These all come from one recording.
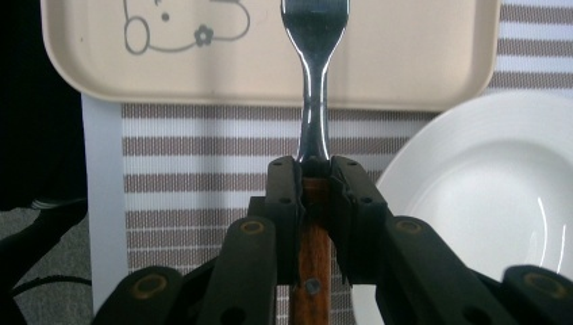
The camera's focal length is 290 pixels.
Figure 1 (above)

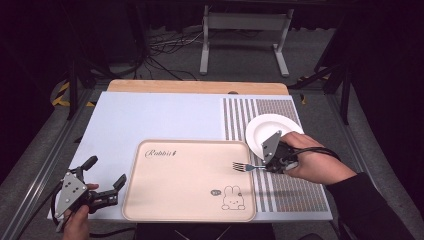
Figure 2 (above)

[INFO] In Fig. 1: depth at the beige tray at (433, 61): 19.9 centimetres
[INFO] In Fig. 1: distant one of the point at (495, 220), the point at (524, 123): the point at (495, 220)
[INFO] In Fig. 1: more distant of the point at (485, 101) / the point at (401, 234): the point at (485, 101)
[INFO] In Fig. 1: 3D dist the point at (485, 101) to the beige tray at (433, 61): 4.7 centimetres
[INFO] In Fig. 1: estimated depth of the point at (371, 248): 7.4 centimetres
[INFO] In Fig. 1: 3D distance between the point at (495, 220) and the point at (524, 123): 7.1 centimetres
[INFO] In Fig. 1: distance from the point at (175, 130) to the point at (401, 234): 15.2 centimetres
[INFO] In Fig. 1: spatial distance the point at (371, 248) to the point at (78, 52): 18.9 centimetres
